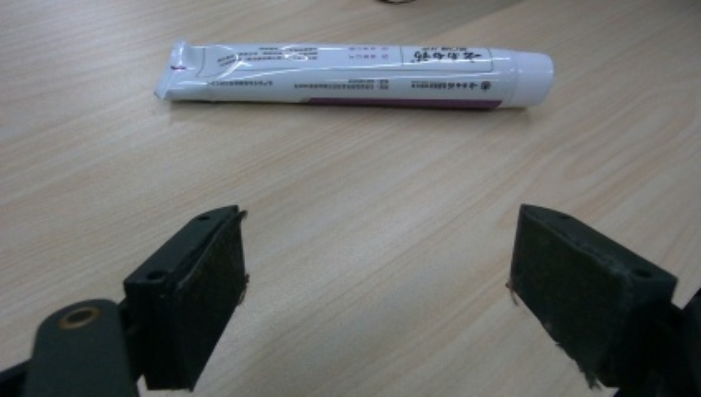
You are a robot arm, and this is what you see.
Side to side, the width of the toothpaste tube is about 3 cm.
Physically, the toothpaste tube is about 20 cm in length.
In camera coordinates, the toothpaste tube has a depth of 18 cm.
